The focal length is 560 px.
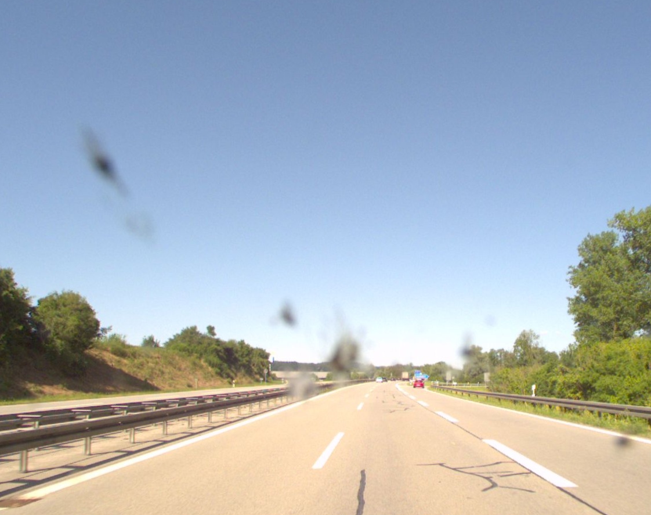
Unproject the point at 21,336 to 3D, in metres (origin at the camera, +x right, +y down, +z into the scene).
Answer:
(-23.80, 6.47, 46.24)

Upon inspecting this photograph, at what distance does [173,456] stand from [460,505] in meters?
6.71

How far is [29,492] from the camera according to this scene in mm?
7600

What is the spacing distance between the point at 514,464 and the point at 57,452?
9058mm

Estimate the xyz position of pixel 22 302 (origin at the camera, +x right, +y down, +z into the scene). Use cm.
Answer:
(-2444, 400, 4822)

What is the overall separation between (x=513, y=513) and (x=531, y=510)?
30 cm

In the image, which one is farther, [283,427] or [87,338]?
[87,338]

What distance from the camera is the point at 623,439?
12.6 m

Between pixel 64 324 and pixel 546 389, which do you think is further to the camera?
pixel 546 389

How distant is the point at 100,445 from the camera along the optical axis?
12.5 meters

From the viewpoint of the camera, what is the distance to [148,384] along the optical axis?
5823cm

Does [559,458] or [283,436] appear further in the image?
[283,436]

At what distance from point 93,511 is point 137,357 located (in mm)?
64297

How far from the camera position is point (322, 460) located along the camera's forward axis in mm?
9879

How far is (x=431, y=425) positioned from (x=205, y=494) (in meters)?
11.3

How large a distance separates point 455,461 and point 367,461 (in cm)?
160

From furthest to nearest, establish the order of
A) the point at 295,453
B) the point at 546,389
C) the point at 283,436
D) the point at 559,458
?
the point at 546,389 → the point at 283,436 → the point at 295,453 → the point at 559,458

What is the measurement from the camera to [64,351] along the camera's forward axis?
4651cm

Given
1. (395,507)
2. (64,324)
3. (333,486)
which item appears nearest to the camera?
(395,507)

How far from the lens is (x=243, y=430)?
629 inches

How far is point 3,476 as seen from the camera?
28.4 feet

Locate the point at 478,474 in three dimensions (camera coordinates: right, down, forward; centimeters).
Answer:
(238, 328, 808)

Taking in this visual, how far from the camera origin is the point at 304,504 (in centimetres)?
642
